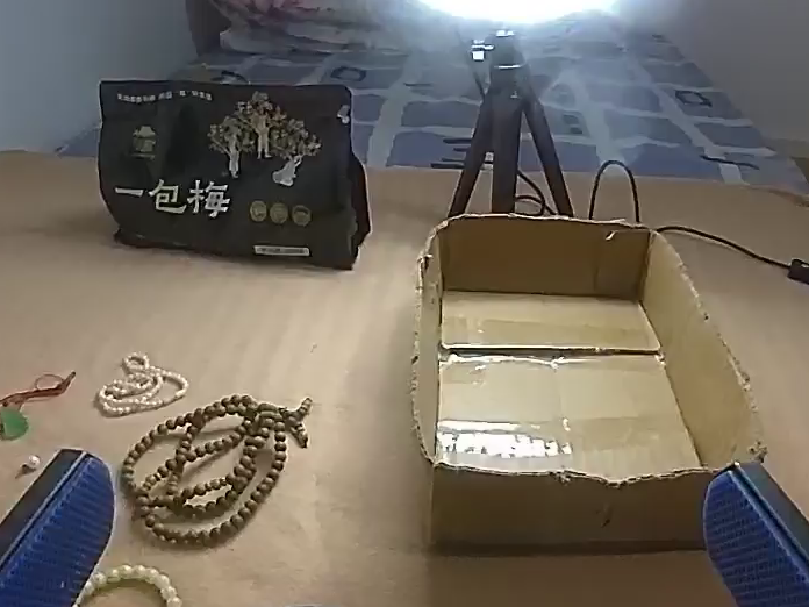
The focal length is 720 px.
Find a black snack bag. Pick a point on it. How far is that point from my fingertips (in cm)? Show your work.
Where the fingertips would meet: pixel (409, 443), depth: about 12.9 cm
Black snack bag: pixel (212, 166), depth: about 58.6 cm
Ahead = object depth - fingertip depth = 58.6 - 12.9 = 45.7 cm
Right of the fingertips: about -16.2 cm
Down from the fingertips: about -10.3 cm
Straight-line distance = sqrt(ahead^2 + right^2 + down^2) = sqrt(45.7^2 + (-16.2)^2 + (-10.3)^2) = 49.6 cm
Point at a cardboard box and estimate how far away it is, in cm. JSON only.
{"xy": [580, 392], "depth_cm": 44.1}
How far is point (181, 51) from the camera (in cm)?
130.9
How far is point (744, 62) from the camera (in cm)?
171.8
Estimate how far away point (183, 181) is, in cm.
59.3
